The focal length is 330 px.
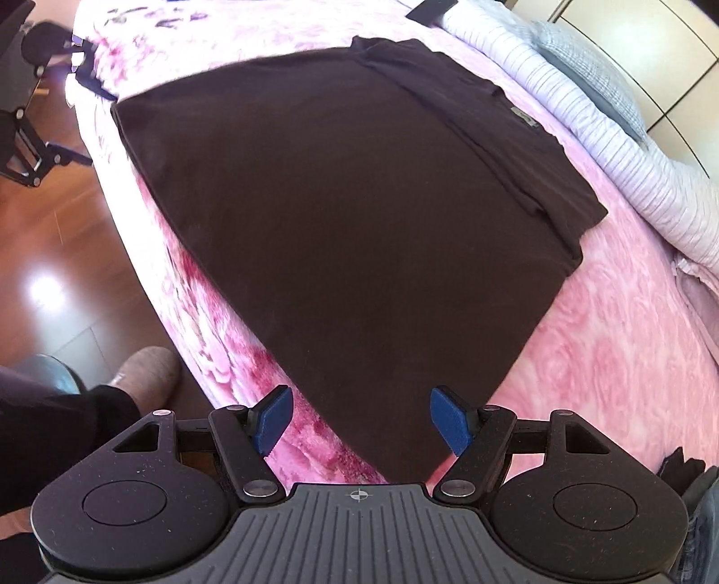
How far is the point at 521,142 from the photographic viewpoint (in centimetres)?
38.9

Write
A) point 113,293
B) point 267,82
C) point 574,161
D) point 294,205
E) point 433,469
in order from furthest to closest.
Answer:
1. point 113,293
2. point 574,161
3. point 267,82
4. point 294,205
5. point 433,469

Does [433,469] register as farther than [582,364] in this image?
No

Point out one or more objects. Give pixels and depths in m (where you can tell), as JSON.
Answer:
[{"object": "small label", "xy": [524, 117], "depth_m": 0.445}, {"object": "wooden floor", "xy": [59, 251]}, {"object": "striped white duvet", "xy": [607, 148], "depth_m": 0.513}, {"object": "pink floral bedspread", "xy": [607, 341], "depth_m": 0.291}, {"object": "brown shoe", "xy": [148, 373]}]

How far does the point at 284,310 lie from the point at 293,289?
0.050 ft

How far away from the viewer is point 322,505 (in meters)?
0.053

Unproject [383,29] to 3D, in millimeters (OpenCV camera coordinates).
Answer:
(60, -521, 455)

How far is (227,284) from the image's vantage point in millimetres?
205

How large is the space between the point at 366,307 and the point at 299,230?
0.234 ft

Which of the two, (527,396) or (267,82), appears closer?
(527,396)

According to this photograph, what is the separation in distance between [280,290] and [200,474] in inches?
6.26

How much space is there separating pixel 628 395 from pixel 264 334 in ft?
1.260

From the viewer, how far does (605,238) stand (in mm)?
383

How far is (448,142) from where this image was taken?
320 millimetres

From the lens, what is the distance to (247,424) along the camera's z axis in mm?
90

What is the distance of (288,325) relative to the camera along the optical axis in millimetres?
203

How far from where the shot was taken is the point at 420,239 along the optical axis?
0.249 metres

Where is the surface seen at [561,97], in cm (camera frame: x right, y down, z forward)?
(48.4, -49.1, 53.7)
